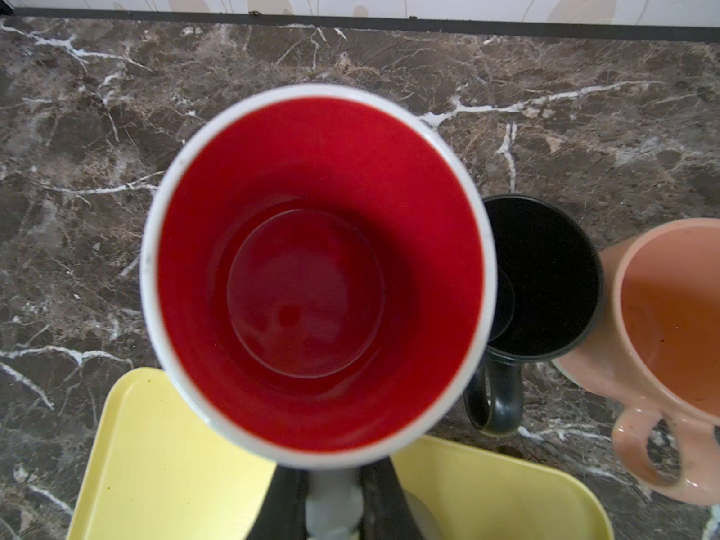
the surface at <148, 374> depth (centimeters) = 25.0
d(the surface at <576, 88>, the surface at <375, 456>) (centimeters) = 35.1
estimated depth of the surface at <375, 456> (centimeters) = 6.4
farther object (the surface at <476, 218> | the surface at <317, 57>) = surface at <317, 57>
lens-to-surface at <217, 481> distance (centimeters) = 23.4
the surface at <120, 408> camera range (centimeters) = 24.7
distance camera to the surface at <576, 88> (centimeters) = 28.8
